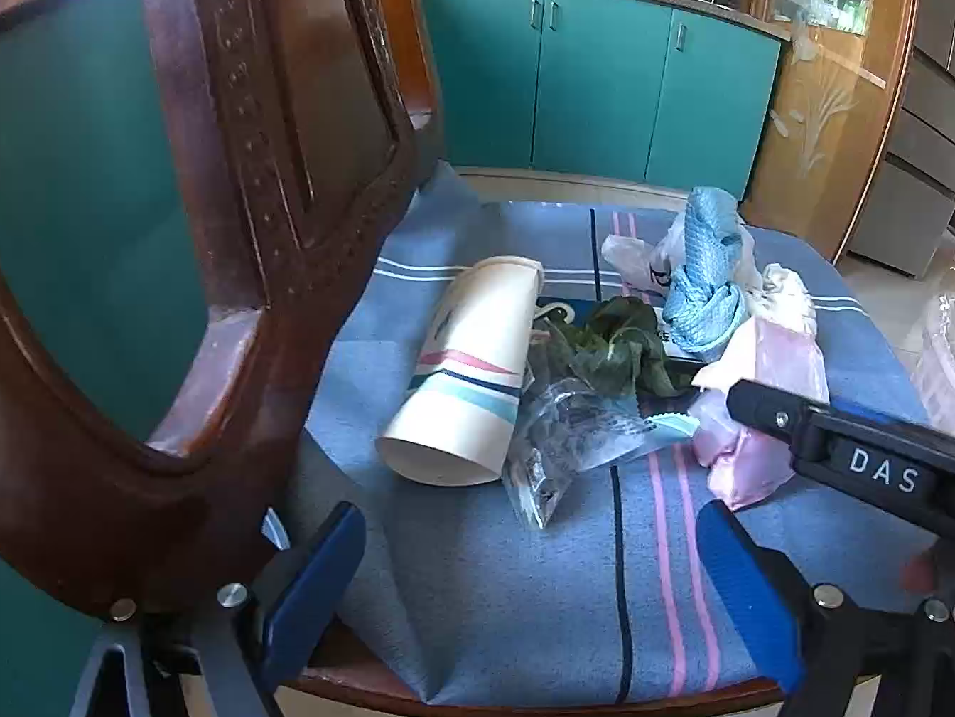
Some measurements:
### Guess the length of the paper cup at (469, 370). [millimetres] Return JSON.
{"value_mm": 101}

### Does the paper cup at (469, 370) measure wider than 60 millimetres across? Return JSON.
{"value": false}

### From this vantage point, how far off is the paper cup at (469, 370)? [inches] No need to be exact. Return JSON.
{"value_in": 6}

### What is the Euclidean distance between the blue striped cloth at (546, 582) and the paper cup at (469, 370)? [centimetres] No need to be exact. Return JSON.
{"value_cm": 9}

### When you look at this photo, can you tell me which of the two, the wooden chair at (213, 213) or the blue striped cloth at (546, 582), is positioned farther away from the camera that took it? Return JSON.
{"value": "blue striped cloth"}

